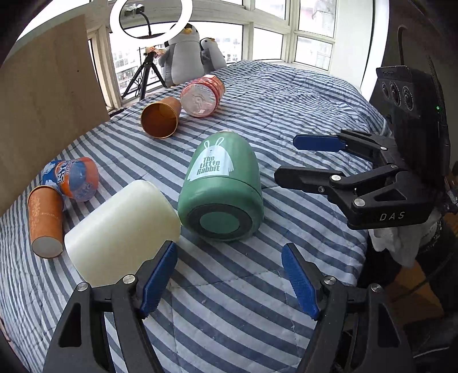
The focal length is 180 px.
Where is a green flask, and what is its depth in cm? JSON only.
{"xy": [220, 200], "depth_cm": 12.9}
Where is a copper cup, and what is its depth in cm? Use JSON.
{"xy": [161, 115], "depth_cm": 31.7}
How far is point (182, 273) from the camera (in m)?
0.16
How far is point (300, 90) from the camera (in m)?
0.54
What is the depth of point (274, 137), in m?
0.30
